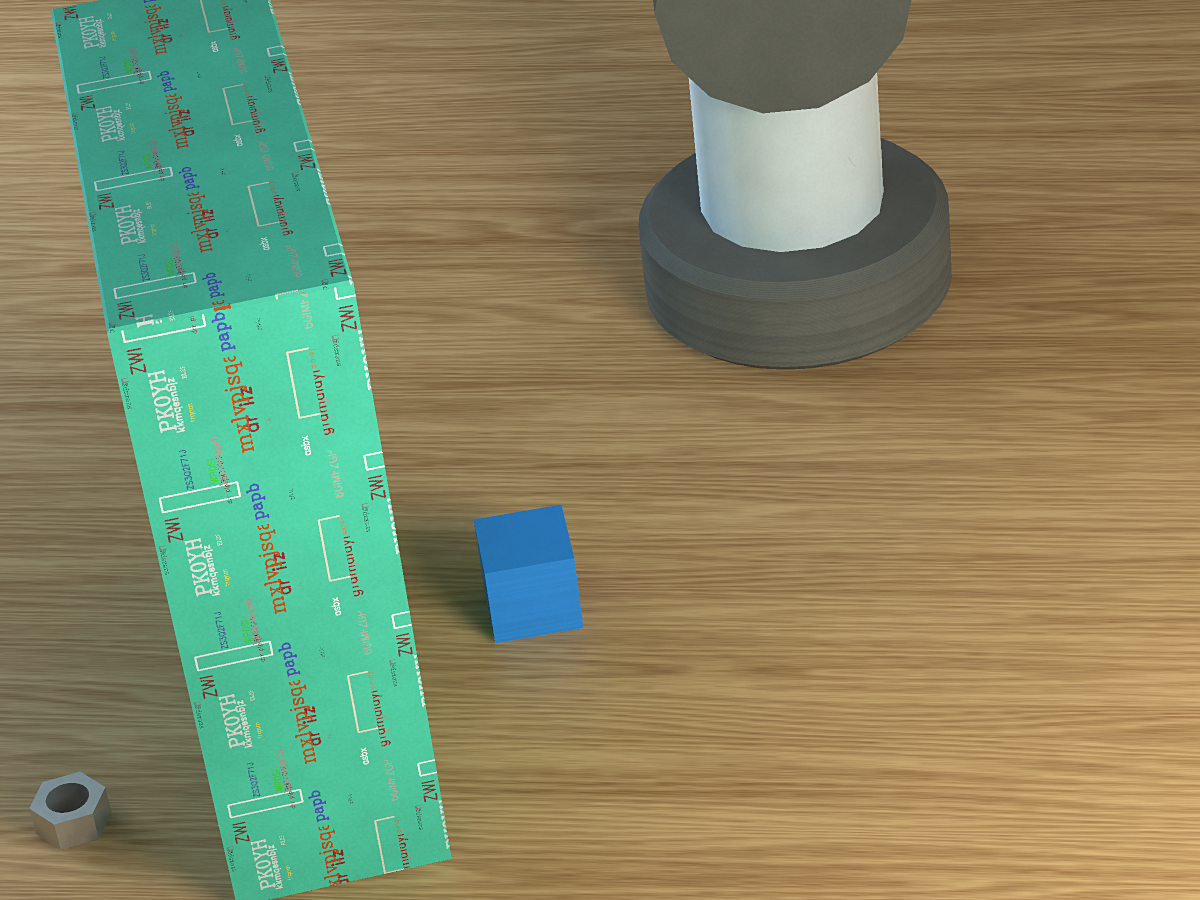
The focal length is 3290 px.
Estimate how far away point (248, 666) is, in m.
0.862
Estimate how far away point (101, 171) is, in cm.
85.5
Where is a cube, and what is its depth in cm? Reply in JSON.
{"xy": [528, 573], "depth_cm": 97.8}
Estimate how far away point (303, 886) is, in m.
0.910
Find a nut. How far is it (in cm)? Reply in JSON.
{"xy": [66, 800], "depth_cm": 94.7}
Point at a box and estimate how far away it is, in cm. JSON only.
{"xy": [253, 439], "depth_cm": 82.2}
